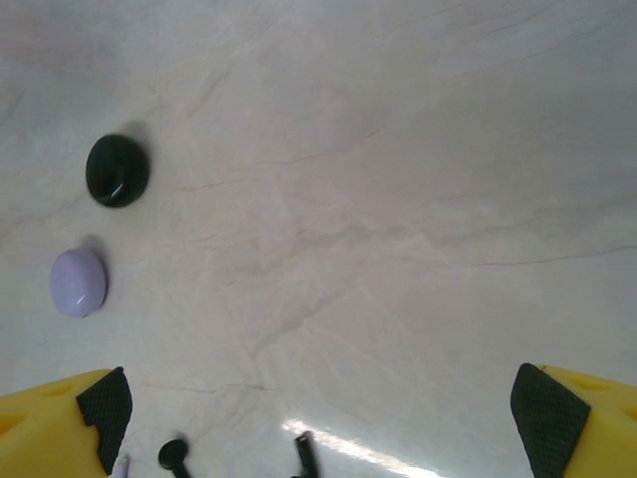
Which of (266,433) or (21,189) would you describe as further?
(21,189)

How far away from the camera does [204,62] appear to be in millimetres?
231

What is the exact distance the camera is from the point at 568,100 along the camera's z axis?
0.14 meters

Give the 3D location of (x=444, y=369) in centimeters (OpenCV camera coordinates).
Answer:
(5.2, 5.2, 15.6)

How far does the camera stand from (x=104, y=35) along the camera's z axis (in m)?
0.29

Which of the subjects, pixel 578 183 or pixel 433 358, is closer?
pixel 578 183

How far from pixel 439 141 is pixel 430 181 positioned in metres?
0.02

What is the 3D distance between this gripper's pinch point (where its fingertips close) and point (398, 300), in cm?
8.2

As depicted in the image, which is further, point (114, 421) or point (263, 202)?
point (263, 202)

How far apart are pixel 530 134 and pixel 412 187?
4.7cm

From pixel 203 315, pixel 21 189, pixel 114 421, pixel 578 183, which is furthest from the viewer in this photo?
pixel 21 189

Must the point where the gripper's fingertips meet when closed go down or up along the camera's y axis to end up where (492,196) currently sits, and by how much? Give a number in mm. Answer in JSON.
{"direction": "up", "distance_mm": 52}

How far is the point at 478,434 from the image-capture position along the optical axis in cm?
14.9

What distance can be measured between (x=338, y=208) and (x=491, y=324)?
8.0cm

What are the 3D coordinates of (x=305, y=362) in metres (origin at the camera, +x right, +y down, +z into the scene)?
(-0.004, 0.060, 0.191)

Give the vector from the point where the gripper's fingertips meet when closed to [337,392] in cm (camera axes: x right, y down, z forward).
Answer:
(1.0, 3.6, 8.8)

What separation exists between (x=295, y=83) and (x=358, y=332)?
0.413ft

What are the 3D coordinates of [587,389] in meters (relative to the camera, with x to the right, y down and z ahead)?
(0.053, 0.029, 0.075)

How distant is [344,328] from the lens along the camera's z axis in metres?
0.18

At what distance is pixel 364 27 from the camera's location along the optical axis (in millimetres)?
177

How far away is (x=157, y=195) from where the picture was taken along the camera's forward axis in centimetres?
25.1

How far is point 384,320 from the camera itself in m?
0.17

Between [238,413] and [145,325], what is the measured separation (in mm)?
90

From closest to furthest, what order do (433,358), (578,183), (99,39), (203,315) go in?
(578,183) < (433,358) < (203,315) < (99,39)

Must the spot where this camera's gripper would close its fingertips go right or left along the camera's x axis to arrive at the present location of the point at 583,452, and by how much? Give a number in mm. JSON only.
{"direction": "right", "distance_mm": 47}

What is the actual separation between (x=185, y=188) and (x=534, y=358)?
7.87 inches

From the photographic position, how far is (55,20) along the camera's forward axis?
327 mm
